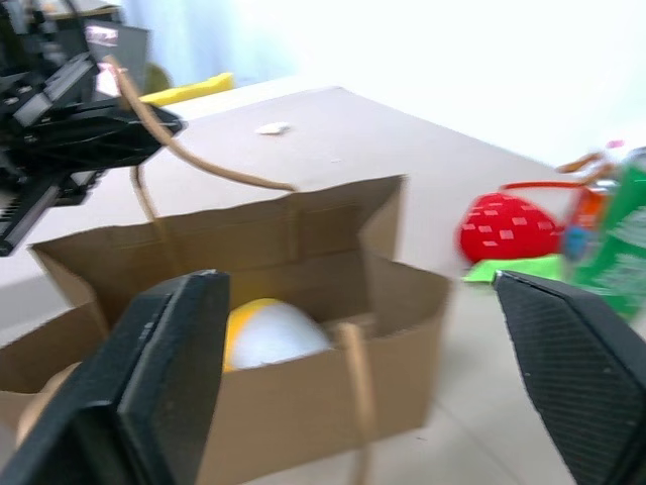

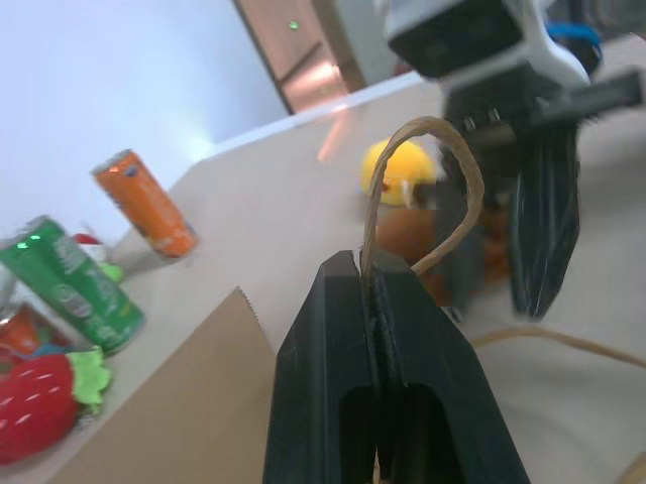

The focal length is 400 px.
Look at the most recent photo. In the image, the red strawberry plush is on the left.
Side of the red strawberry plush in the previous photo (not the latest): right.
